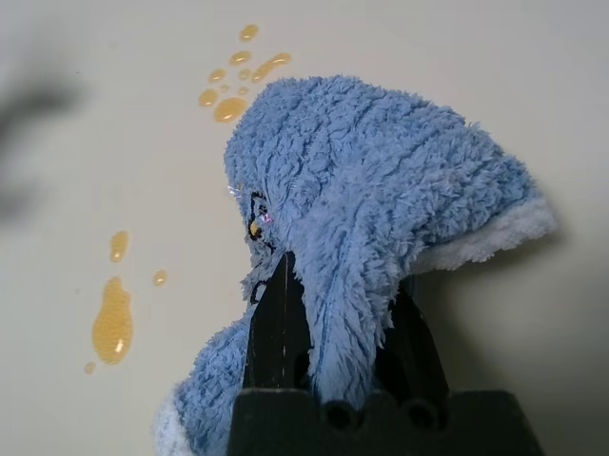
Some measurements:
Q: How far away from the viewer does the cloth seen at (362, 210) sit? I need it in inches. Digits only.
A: 3.5
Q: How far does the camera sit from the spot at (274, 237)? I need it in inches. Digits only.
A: 4.4
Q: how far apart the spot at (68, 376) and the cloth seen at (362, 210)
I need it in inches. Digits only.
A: 6.2
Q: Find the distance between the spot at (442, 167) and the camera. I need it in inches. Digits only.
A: 3.7
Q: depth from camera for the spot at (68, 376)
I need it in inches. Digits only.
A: 6.5
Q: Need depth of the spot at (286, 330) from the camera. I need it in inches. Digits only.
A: 3.1
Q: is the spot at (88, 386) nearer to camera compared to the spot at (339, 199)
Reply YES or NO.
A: NO
